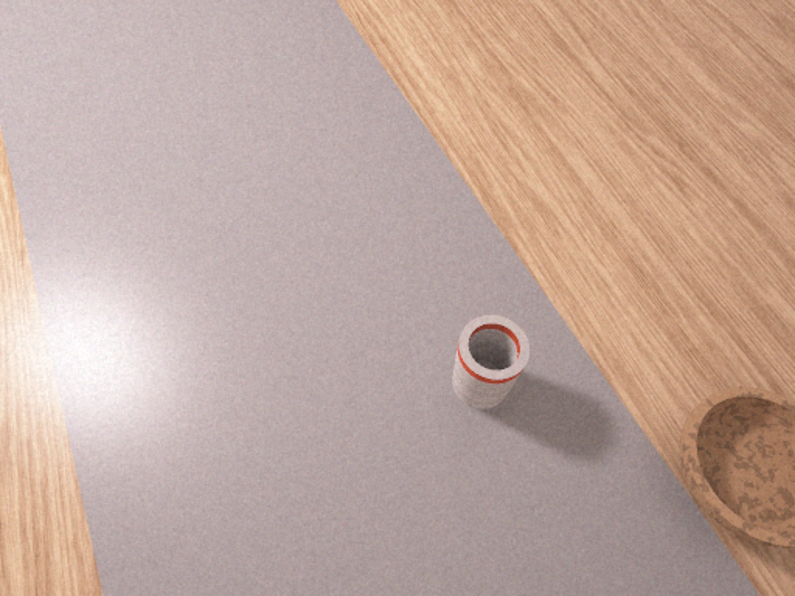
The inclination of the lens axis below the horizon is 60°.
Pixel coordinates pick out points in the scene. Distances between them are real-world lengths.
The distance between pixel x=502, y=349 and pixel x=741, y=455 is 11.7cm.
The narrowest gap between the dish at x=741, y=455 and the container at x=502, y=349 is 7.5cm.
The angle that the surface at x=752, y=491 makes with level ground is 0°.
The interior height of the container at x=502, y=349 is 3.6cm.
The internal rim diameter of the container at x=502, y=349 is 2.2cm.
